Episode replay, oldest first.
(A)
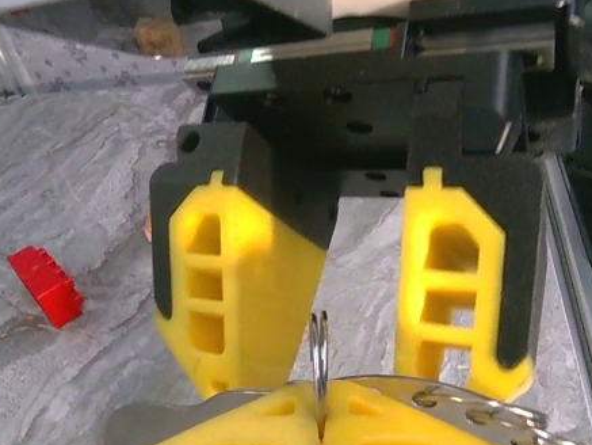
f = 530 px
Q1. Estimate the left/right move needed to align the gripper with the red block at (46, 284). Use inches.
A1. 7.0 inches to the left

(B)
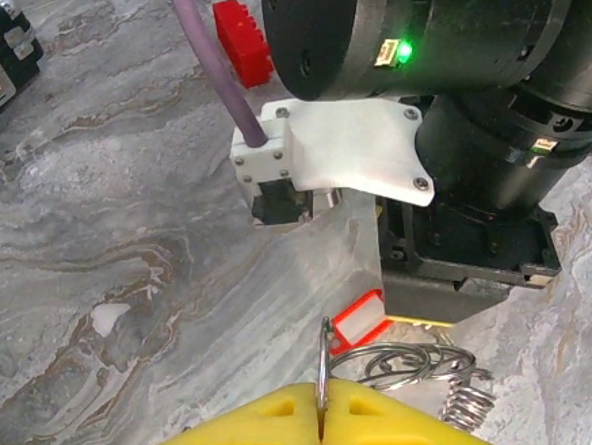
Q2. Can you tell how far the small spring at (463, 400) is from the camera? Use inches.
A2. 10.6 inches

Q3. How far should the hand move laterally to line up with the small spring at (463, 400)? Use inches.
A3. 3.0 inches to the right

